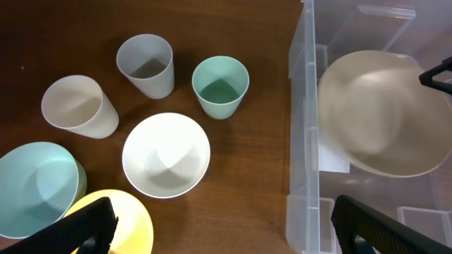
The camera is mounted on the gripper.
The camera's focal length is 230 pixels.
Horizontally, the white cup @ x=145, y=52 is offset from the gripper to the left.
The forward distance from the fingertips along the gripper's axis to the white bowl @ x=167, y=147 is 241 mm.
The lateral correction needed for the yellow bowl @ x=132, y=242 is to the left.
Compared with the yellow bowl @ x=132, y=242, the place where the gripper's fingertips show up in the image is higher.
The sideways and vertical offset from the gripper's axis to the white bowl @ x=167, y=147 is 94 mm left and 115 mm down.
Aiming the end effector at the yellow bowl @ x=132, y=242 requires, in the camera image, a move down.
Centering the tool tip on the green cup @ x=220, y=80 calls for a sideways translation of 10 mm left.
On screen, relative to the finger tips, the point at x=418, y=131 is higher.
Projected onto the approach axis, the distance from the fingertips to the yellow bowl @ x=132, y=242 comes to 144 mm.
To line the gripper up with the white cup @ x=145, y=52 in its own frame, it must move 20 mm up.
